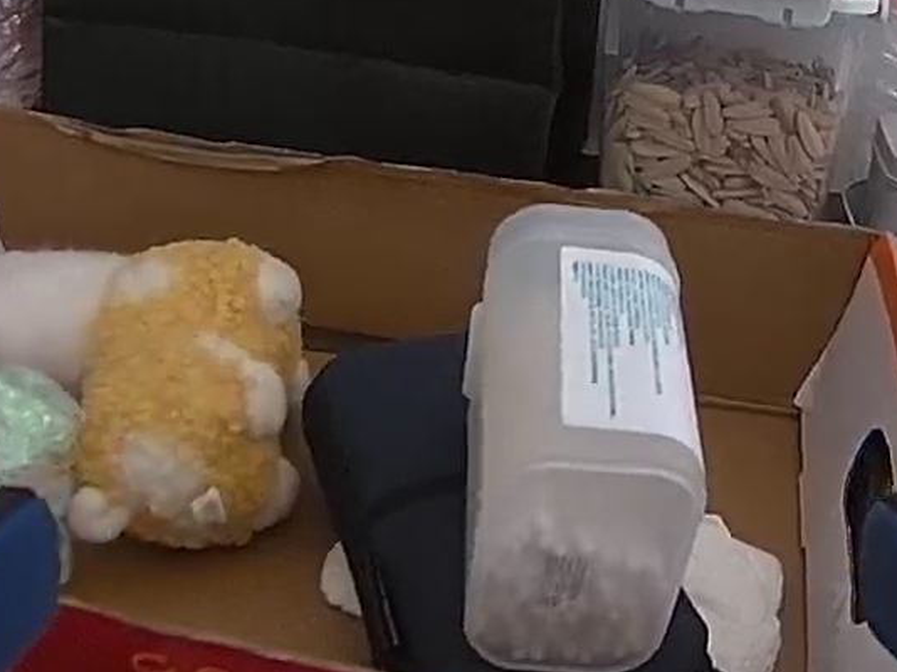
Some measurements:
**A puck slides from the plush toy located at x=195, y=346 horizontally toward the left border of the image. Will it go over the image's central vertical line?**
no

**Splitting the photo down the middle, which half would be safe to throw away if the frosted plastic container located at x=588, y=446 is needed, left or right?**
left

